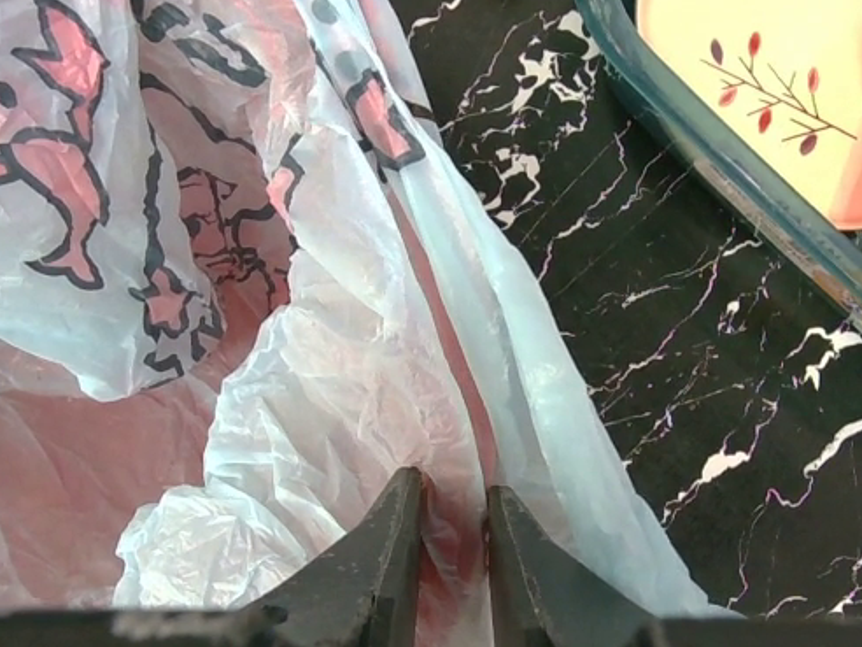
Question: Which horizontal direction does the bag at pixel column 120, row 195 take toward the plate at pixel column 782, row 55 in this image, right or left?
[a] left [b] right
Answer: [b] right

Question: In the image, to move the bag at pixel column 120, row 195 to the plate at pixel column 782, row 55, is the direction down or up?
[a] up [b] down
Answer: [a] up

Question: Is 7.3 inches of forward travel enough to carry the fingertips beyond the point where they line up with the plate at pixel column 782, row 55?
[a] Yes [b] No
Answer: [b] No

